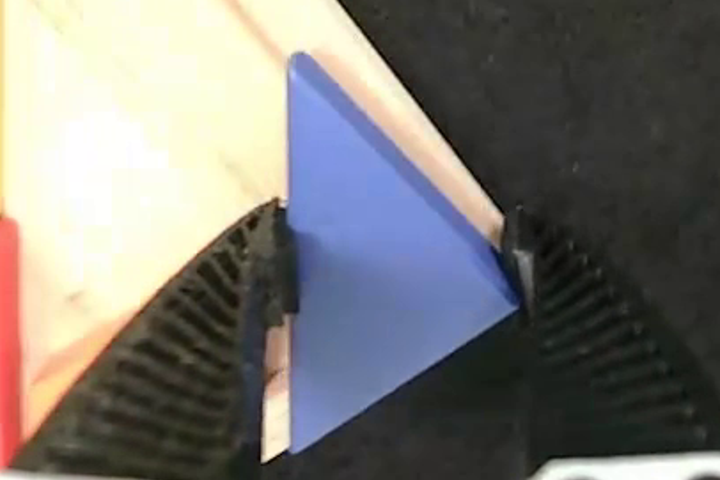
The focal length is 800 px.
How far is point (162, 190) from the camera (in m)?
0.13
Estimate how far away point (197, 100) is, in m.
0.12
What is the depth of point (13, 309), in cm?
13.4
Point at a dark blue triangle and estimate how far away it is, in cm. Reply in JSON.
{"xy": [401, 282], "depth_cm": 12.3}
